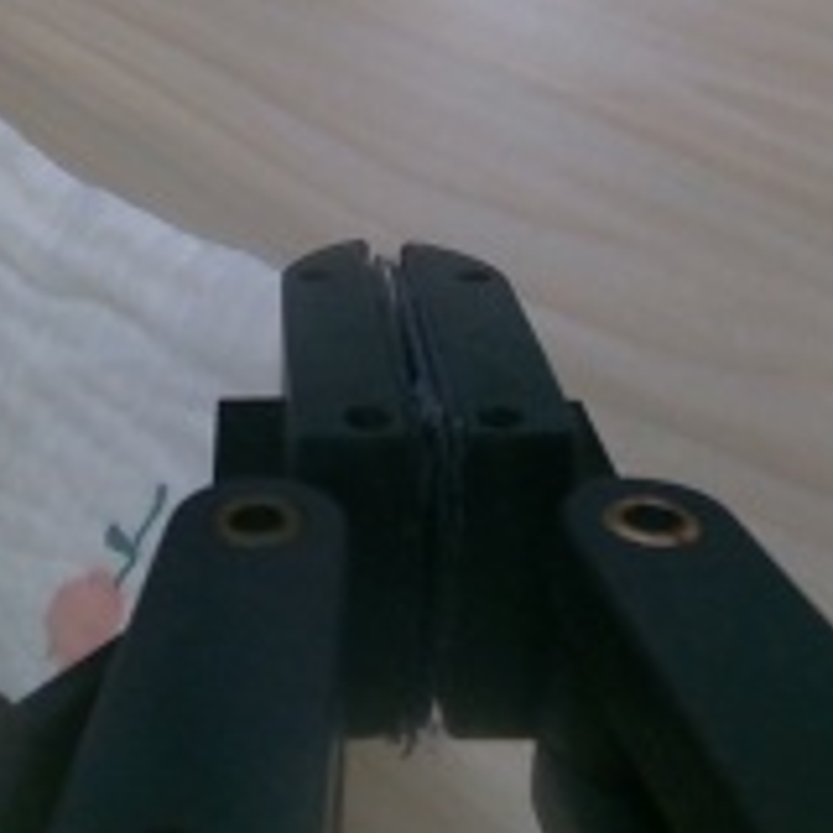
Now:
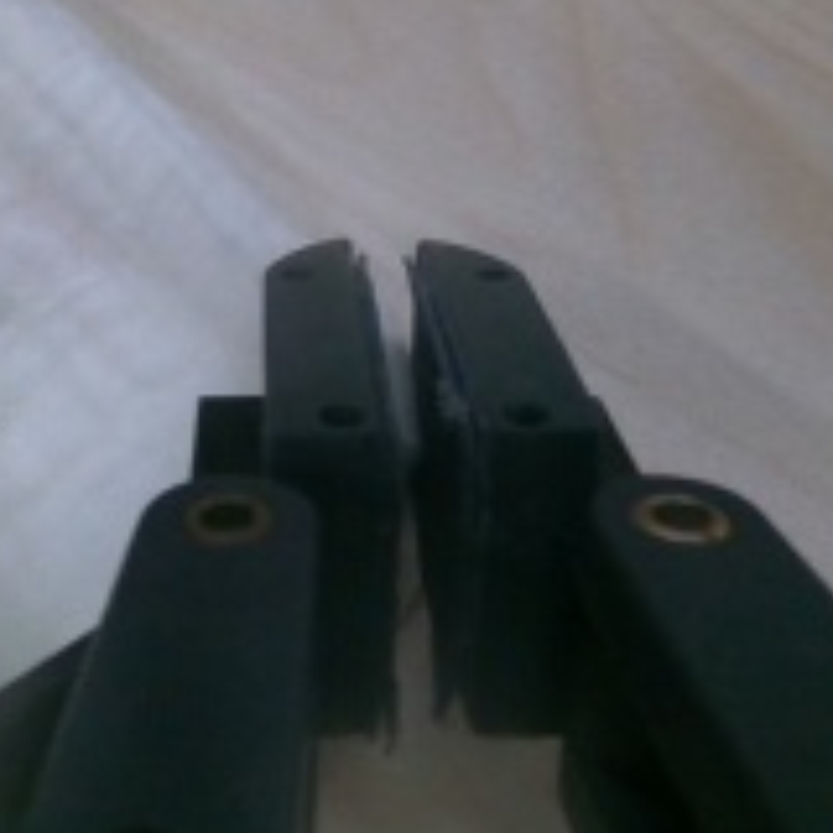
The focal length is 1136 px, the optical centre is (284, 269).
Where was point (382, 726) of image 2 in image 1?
on the gripper
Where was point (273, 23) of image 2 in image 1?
out of view
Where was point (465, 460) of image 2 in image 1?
on the gripper
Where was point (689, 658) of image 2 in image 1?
on the gripper
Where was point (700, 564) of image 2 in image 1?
on the gripper
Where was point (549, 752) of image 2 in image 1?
on the gripper
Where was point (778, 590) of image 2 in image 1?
on the gripper
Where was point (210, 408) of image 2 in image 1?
on the gripper
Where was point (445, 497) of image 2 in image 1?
on the gripper
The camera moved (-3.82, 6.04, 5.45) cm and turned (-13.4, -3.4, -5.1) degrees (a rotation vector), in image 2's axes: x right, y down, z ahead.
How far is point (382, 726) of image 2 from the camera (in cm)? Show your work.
Match in image 1: it moves with the camera, so can't triangulate
Estimated depth: about 8.8 cm
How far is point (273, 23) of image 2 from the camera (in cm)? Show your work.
Match in image 1: out of view, so can't triangulate
Estimated depth: about 14.1 cm
